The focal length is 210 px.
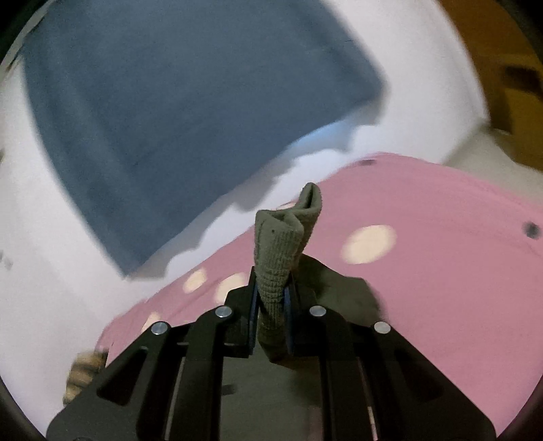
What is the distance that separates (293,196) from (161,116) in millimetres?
638

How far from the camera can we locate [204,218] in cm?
86.9

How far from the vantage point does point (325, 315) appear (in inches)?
2.94

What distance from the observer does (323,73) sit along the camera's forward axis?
616 mm

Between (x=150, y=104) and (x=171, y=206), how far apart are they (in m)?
0.41

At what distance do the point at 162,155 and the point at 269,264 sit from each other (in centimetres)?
75.6

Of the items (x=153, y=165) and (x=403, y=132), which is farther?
(x=403, y=132)

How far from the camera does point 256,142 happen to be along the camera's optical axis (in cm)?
71.6

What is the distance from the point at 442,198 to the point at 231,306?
0.45 m

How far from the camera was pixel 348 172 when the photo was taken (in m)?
0.64

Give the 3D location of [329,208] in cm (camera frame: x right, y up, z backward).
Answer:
(15.4, 2.7, -55.2)

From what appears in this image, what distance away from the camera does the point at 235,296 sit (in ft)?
0.30

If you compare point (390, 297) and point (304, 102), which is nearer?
point (390, 297)

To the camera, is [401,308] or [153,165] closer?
[401,308]

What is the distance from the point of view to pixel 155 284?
0.95 metres

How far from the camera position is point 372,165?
586mm

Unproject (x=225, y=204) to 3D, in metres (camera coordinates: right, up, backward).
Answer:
(-0.200, 0.059, -0.861)

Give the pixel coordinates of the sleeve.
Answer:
[339,288]
